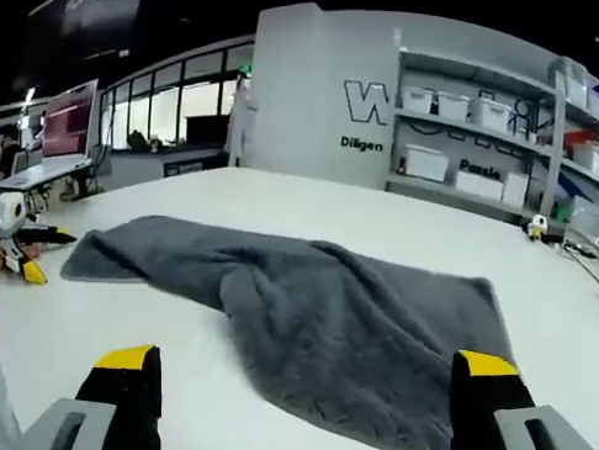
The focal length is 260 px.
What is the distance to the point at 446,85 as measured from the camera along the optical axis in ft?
6.773

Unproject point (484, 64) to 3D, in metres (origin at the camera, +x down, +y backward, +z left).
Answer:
(-1.326, -1.417, -1.495)

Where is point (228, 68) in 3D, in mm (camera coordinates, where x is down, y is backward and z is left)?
(-2546, -3579, 1142)

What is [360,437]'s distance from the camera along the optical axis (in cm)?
14.2

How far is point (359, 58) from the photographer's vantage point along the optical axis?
2370mm

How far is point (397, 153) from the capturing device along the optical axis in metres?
2.486

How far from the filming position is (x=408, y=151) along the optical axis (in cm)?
210.2

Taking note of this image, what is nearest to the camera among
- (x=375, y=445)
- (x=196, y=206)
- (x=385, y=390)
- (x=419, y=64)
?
(x=375, y=445)

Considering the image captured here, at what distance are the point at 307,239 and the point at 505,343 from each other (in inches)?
15.18

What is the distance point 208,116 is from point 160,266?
4171 mm

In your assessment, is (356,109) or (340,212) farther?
(356,109)

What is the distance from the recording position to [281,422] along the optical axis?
15.7 centimetres

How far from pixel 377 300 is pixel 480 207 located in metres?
2.591

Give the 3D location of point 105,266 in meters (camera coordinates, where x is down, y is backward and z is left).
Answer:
(0.060, -0.315, 0.296)

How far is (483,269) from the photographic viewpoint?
434mm

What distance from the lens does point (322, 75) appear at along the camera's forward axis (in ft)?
8.393

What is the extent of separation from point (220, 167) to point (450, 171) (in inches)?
99.16

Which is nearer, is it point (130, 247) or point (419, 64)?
point (130, 247)

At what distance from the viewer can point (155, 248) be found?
0.390m

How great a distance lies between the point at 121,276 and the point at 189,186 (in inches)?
24.03

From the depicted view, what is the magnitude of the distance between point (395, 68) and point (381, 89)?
0.295 m

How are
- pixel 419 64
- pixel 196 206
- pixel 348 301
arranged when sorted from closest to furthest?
pixel 348 301 → pixel 196 206 → pixel 419 64
